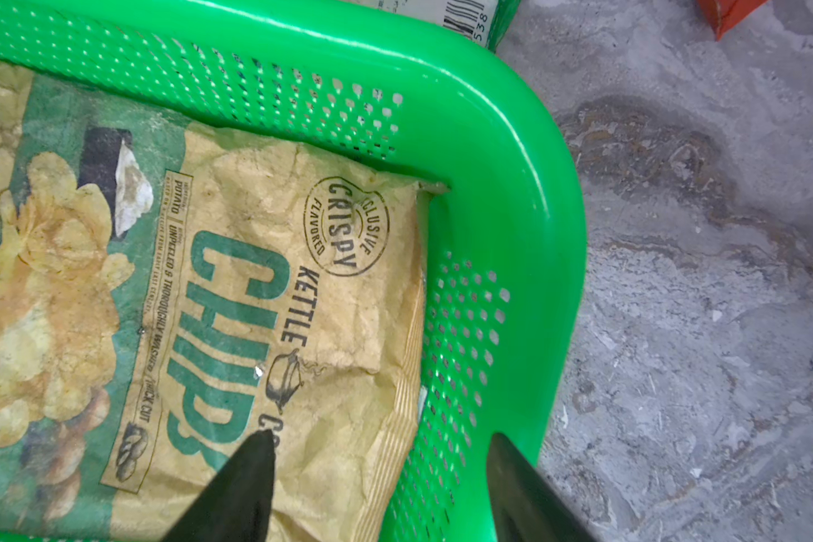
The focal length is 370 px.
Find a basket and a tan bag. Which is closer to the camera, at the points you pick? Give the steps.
Basket: pixel (262, 57), depth ≈ 12.4 cm
Tan bag: pixel (147, 284), depth ≈ 18.2 cm
Depths: 12.4 < 18.2
Closer to the camera: basket
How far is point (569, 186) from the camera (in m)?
0.111
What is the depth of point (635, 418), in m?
0.216
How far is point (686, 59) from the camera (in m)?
0.199
